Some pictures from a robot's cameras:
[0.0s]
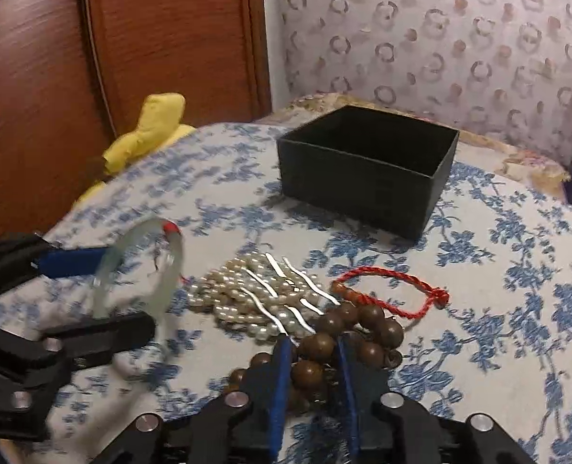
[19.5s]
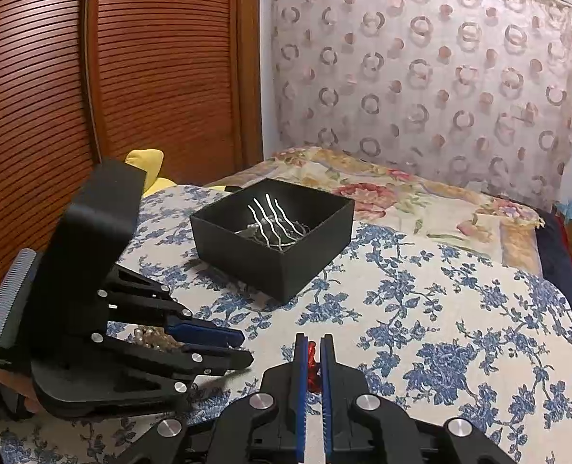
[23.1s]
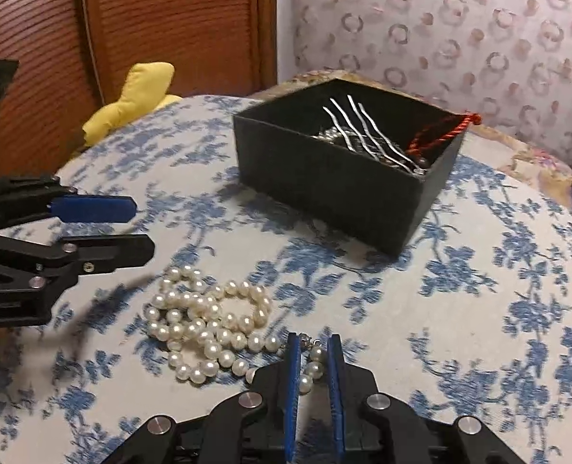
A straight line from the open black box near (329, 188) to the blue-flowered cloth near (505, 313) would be 5.0 inches long.
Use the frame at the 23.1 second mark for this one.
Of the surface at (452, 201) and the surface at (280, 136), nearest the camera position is the surface at (280, 136).
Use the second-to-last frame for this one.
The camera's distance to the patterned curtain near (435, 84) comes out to 62.8 inches.
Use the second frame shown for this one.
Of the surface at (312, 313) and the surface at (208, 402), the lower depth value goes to the surface at (208, 402).
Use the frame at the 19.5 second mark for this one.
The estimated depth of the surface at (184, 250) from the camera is 13.8 inches.
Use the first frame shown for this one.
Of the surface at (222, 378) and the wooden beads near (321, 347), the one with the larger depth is the surface at (222, 378).
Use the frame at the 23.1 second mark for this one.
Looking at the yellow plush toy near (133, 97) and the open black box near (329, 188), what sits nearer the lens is the open black box.
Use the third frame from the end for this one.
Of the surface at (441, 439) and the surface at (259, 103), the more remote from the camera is the surface at (259, 103).
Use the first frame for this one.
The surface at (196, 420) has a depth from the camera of 2.5 inches.
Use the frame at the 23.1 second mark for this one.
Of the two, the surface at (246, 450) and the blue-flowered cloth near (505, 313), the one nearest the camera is the surface at (246, 450).
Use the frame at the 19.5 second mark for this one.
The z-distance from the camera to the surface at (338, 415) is 2.7 inches.
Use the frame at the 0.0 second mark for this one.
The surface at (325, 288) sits 7.1 inches from the camera.
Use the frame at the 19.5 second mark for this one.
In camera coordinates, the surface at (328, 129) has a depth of 84.7 inches.
